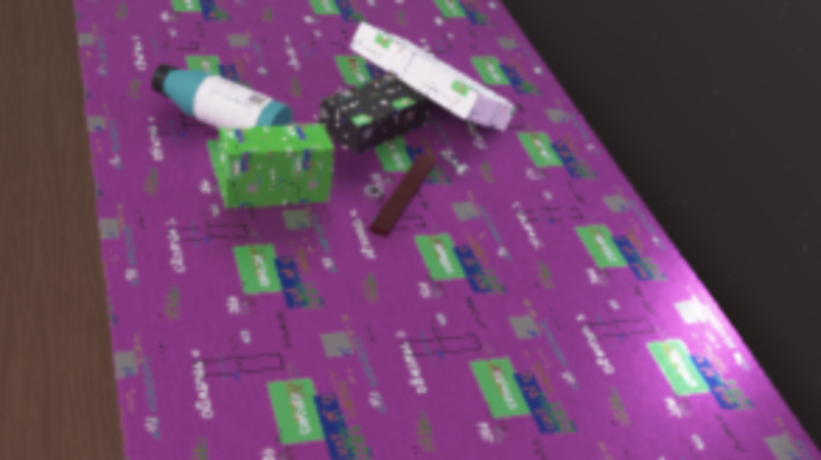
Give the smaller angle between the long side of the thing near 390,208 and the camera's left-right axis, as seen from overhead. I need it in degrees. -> 70
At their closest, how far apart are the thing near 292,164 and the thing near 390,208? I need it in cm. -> 4.9
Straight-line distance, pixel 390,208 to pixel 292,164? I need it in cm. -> 9.7
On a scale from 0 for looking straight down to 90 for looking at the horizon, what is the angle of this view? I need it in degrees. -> 53
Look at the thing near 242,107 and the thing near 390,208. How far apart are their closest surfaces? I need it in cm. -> 12.0
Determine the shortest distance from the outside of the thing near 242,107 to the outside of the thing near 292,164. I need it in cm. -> 3.3
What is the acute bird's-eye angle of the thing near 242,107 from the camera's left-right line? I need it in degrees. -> 27
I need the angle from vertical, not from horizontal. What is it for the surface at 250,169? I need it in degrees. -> 0
